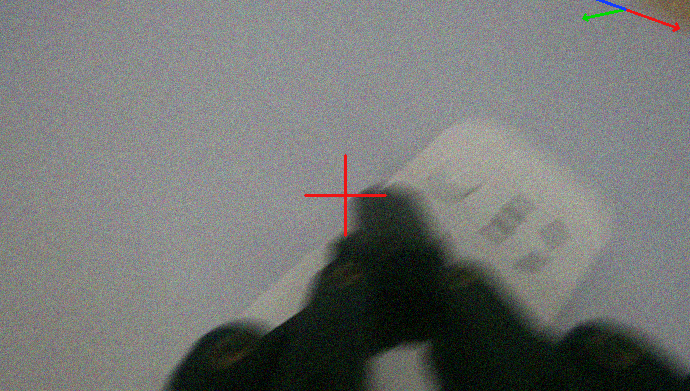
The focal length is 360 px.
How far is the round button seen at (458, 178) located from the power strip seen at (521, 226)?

Roughly 26 mm.

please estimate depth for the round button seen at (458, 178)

Roughly 124 mm.

